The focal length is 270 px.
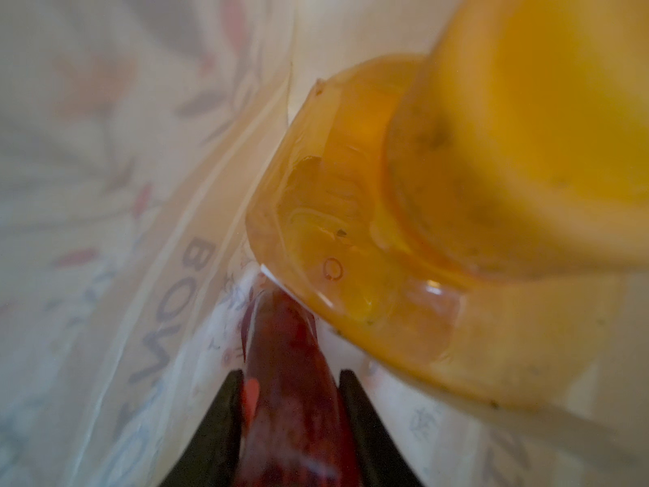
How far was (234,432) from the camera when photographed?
0.070 meters

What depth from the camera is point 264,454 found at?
63 mm

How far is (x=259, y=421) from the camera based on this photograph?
0.226 ft

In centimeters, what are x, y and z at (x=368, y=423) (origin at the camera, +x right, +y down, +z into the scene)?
(1.1, 4.2, 7.3)

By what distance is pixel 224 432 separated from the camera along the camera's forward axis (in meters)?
0.067

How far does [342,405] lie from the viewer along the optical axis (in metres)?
0.081

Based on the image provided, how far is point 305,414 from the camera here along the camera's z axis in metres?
0.074

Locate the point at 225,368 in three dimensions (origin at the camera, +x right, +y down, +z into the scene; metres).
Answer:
(-0.064, 0.074, 0.169)

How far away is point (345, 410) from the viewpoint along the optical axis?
79 mm

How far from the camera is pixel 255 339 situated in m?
0.109

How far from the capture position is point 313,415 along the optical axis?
7.5 centimetres

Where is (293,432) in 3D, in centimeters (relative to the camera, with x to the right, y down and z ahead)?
(-0.8, 4.4, 6.9)
